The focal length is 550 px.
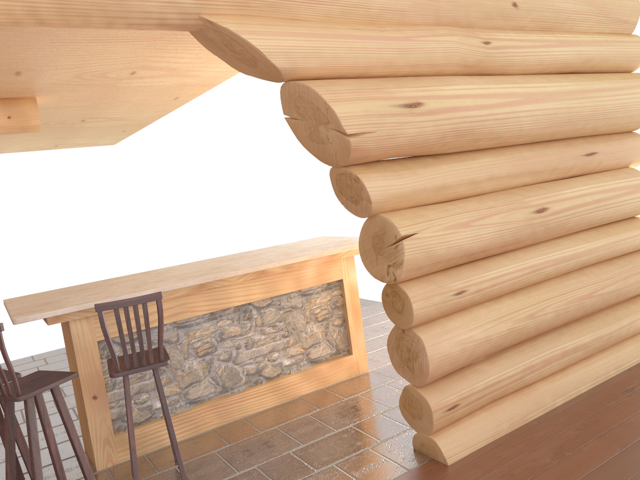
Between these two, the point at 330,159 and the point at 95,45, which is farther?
the point at 95,45

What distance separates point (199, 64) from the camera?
4874 millimetres

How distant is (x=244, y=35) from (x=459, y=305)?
2163 mm

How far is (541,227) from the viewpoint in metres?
4.08

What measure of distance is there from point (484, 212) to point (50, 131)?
6245mm

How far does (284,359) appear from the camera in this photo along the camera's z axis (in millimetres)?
4980

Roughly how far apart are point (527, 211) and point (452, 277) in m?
0.82

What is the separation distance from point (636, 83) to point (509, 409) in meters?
2.98

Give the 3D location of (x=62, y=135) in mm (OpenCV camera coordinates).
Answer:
(-3748, -1522, 8058)

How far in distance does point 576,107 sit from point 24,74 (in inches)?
171

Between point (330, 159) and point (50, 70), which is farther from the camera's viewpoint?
point (50, 70)

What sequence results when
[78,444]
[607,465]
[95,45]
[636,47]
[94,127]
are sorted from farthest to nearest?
[94,127], [636,47], [95,45], [78,444], [607,465]

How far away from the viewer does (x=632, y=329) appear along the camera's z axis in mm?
4779

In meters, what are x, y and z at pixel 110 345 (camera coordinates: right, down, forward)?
(-1.31, 0.66, 3.47)

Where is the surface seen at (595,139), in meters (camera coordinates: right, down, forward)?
(2.34, -0.86, 4.71)

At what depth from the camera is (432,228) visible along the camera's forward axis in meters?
3.49

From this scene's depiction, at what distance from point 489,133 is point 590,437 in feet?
6.92

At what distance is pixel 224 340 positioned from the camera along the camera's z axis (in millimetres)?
4637

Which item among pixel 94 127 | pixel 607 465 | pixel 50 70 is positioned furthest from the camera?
pixel 94 127

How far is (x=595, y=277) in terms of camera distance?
178 inches

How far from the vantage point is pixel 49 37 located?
3.60 m

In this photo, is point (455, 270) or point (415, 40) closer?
point (415, 40)

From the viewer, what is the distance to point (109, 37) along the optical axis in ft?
12.4
